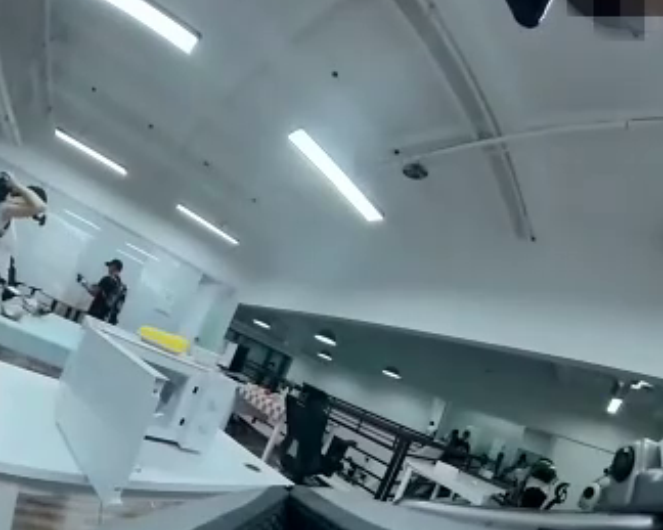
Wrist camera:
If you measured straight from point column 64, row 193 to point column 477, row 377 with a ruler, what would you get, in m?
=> Approx. 8.30 m
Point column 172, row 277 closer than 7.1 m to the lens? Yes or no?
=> Yes
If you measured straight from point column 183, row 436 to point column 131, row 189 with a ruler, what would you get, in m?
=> Approx. 5.84 m
